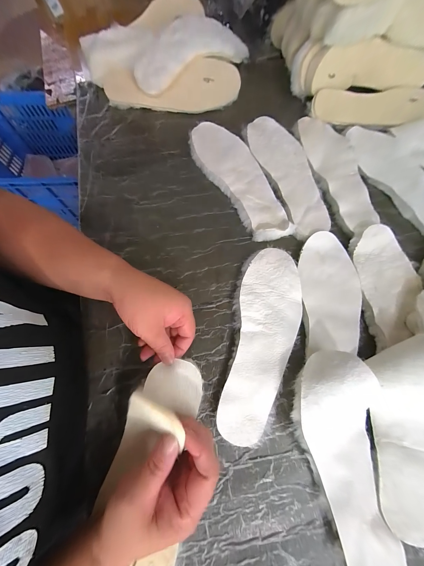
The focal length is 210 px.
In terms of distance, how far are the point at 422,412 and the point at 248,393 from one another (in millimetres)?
209

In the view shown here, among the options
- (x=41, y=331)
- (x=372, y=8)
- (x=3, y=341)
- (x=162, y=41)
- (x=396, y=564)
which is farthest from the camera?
(x=162, y=41)

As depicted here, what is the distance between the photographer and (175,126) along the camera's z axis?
453 millimetres

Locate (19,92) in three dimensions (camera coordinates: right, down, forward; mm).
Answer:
(-714, -705, 795)

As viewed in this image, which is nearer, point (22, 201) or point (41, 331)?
point (41, 331)

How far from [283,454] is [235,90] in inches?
25.47

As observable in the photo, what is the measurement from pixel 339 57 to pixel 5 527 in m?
0.760

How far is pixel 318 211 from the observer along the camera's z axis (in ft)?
1.219

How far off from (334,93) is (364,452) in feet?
2.050

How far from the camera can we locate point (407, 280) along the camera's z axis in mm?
334

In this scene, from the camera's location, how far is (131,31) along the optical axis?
1.473 ft

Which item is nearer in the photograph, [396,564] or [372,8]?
[396,564]

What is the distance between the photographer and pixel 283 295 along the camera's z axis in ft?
1.066

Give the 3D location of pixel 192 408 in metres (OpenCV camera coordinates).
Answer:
(-0.022, 0.141, 0.243)

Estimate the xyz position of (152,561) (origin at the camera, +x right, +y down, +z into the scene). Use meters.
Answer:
(-0.061, 0.286, 0.220)

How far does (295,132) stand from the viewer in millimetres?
429

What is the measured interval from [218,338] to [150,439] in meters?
0.145

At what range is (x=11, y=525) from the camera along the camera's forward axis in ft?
0.496

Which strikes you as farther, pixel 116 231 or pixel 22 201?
pixel 116 231

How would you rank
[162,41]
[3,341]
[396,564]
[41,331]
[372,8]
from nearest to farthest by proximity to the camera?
1. [3,341]
2. [41,331]
3. [396,564]
4. [372,8]
5. [162,41]

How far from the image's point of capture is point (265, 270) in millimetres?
337

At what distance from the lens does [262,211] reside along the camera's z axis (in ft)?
1.217

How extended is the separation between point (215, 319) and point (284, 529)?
0.255m
